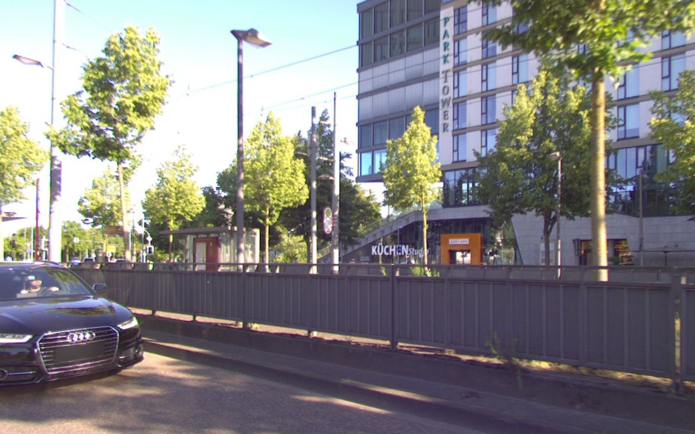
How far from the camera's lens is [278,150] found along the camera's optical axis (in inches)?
1068

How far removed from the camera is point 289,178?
2724cm

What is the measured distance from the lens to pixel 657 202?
40077 mm

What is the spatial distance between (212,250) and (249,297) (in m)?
23.8

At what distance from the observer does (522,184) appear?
26.7 meters

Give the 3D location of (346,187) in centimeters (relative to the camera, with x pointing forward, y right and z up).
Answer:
(4224, -7, 225)

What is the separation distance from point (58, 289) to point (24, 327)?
1917mm

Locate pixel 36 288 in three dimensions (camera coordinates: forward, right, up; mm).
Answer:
(8758, -5076, -1141)

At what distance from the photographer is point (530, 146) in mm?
30729

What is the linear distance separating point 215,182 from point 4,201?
1207 inches

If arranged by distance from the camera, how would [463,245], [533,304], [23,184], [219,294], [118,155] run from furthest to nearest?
1. [463,245]
2. [23,184]
3. [118,155]
4. [219,294]
5. [533,304]

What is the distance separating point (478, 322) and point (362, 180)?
171 feet

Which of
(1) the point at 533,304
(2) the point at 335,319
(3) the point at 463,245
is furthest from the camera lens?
(3) the point at 463,245

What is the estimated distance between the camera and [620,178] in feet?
86.5

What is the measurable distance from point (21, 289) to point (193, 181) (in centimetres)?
2781

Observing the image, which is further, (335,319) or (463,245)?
(463,245)

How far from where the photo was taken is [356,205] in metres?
43.8

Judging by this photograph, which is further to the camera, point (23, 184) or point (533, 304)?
point (23, 184)

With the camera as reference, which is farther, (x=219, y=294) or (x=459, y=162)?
(x=459, y=162)

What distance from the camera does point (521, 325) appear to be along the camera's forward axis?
4.77 meters

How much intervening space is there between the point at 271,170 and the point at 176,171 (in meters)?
11.6

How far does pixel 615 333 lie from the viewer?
4207 mm

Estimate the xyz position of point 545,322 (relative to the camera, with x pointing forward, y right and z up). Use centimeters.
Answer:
(460, 179, -93)
